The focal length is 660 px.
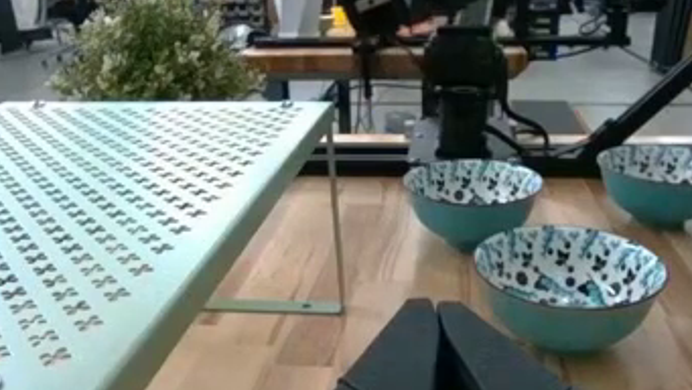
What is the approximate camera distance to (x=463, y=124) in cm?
73.8

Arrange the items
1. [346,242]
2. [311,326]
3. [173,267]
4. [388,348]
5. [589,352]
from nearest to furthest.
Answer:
[388,348]
[173,267]
[589,352]
[311,326]
[346,242]

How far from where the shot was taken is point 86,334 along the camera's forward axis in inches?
6.71

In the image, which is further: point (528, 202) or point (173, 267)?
point (528, 202)

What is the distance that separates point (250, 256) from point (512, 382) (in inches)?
20.38

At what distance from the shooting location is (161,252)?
0.22 m

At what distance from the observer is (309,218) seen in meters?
0.66

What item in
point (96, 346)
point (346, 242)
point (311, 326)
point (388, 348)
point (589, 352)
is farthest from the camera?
point (346, 242)

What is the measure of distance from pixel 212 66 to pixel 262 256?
0.21 metres

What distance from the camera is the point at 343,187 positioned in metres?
0.75

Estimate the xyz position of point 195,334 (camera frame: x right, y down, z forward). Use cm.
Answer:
(-10.5, 9.8, 46.7)

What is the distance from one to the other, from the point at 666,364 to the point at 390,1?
36.5 cm

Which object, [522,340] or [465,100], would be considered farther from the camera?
[465,100]

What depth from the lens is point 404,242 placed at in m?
0.60

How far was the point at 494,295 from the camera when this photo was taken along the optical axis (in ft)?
1.32

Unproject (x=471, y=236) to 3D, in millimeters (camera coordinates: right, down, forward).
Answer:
(108, 36, 553)

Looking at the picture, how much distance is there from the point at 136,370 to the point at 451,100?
61.4cm

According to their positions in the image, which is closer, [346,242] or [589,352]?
[589,352]

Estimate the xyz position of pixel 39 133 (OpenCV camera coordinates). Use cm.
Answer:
(-17.6, -3.5, 39.1)

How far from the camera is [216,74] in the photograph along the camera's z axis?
0.66 meters

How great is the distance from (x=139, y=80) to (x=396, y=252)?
0.975 ft

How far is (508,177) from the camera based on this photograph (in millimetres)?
616

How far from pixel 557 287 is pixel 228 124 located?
9.75 inches
